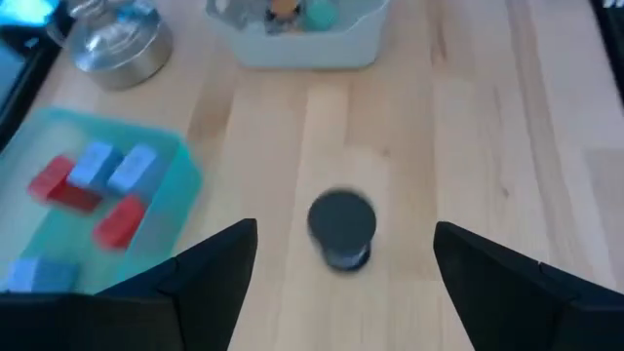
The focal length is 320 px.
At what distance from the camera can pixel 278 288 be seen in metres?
0.294

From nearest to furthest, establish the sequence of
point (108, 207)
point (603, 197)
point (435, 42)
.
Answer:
point (603, 197) < point (108, 207) < point (435, 42)

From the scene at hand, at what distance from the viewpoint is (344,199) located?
218 mm

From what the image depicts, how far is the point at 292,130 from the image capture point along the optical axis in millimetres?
360

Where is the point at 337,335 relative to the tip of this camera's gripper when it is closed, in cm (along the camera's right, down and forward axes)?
(1.0, 11.7, 16.3)

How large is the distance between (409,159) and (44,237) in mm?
406

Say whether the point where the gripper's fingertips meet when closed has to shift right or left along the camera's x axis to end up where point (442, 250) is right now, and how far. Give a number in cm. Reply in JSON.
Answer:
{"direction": "right", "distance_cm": 3.1}

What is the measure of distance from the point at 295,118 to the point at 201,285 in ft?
1.024

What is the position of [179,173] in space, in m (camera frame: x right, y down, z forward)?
(-0.127, -0.005, 0.297)

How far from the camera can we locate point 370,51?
1.181 ft

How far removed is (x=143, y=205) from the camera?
0.290m

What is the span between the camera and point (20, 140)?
32.3cm

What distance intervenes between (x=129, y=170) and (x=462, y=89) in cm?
35.9

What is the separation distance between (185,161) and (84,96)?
0.798 ft

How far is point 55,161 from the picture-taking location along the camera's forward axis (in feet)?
1.019

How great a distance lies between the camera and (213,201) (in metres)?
0.338

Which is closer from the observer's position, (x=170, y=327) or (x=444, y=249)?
(x=170, y=327)

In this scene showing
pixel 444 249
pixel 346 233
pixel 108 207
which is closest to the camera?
pixel 444 249

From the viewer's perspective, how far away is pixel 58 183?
0.301 m

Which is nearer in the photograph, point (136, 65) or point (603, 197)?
point (603, 197)

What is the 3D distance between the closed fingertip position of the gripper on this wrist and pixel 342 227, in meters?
0.101

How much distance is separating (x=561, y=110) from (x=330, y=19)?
28.3cm

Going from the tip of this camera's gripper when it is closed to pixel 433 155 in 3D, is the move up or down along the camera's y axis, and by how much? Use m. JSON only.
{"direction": "up", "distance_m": 0.043}

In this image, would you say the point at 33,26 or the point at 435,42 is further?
the point at 33,26

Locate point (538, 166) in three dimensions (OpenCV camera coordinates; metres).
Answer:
(0.221, -0.012, 0.308)

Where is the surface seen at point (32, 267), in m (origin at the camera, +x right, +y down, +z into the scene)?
(-0.254, 0.080, 0.282)

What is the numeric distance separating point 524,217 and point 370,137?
165mm
